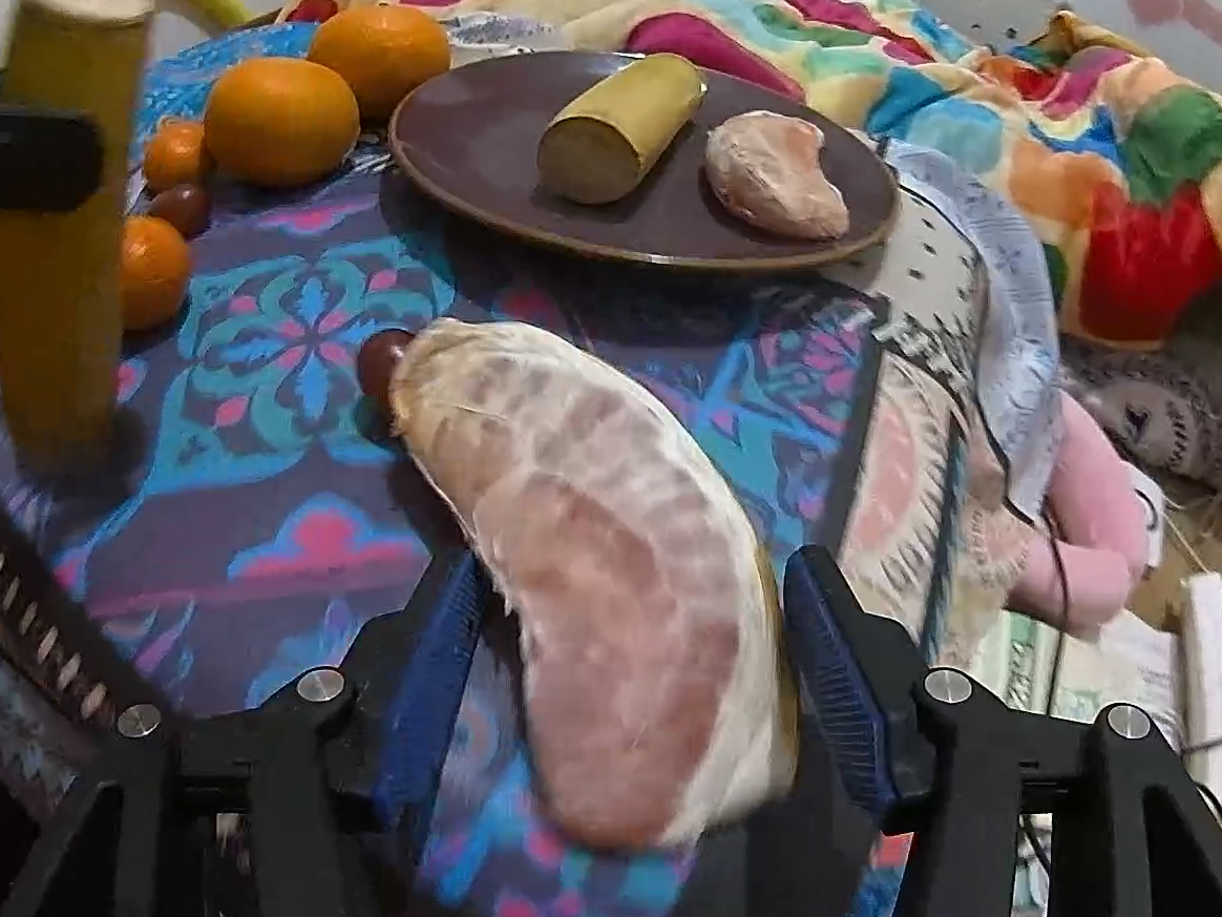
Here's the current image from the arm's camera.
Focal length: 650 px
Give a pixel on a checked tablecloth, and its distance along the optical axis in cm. This image doesn't seem to have a checked tablecloth in it.
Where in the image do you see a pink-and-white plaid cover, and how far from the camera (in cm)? There isn't a pink-and-white plaid cover in this view.
